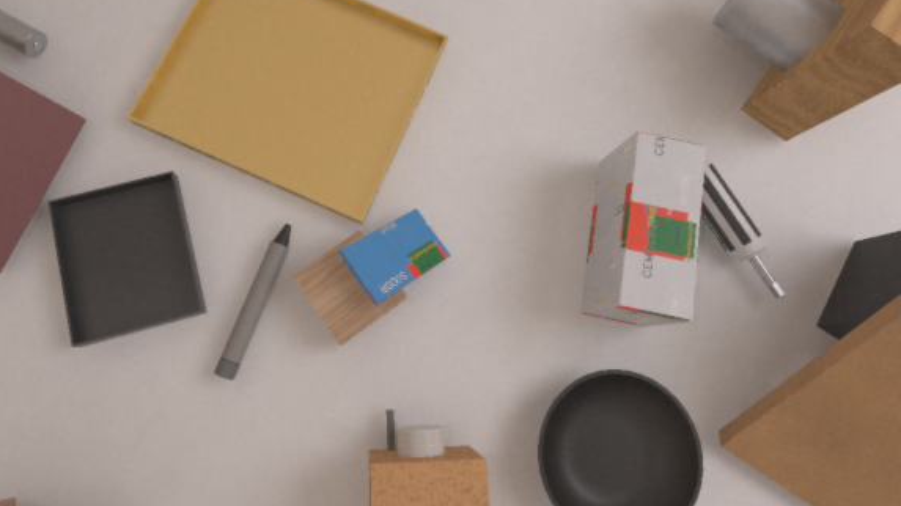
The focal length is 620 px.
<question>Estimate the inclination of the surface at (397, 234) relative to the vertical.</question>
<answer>59°</answer>
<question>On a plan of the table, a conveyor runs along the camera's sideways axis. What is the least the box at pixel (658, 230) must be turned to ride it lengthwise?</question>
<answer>80°</answer>
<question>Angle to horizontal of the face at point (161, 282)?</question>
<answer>0°</answer>
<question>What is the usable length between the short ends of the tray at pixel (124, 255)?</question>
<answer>9.8 cm</answer>
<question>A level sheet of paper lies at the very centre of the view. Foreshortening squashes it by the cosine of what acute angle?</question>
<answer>13°</answer>
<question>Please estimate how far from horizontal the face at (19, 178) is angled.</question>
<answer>46°</answer>
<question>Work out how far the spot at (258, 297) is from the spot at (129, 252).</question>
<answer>9.8 cm</answer>
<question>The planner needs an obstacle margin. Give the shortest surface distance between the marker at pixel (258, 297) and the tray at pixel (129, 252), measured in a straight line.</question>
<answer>2.2 cm</answer>
